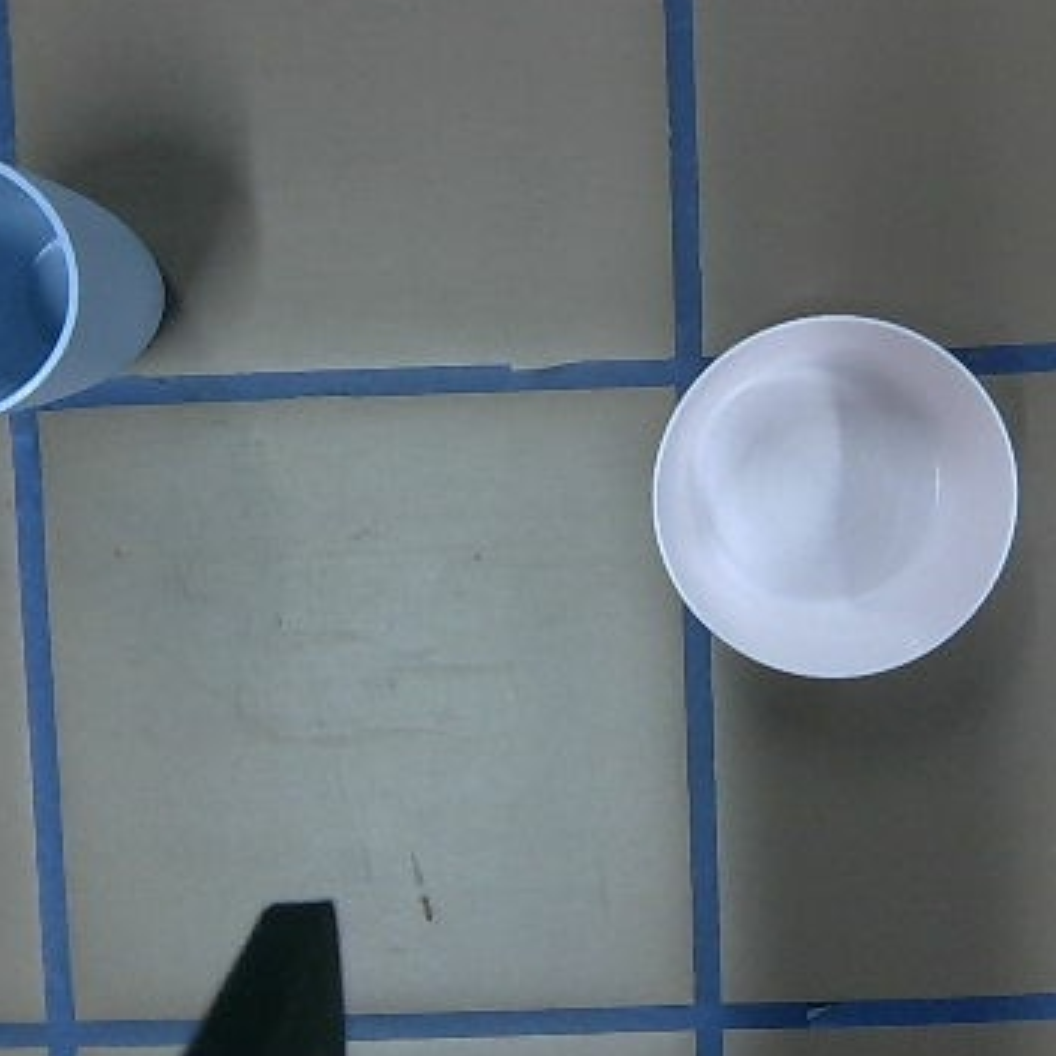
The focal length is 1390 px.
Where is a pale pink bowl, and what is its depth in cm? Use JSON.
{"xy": [835, 493], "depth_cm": 49.5}
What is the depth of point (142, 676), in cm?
50.5
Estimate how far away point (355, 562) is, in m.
0.50
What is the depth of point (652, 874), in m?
0.51
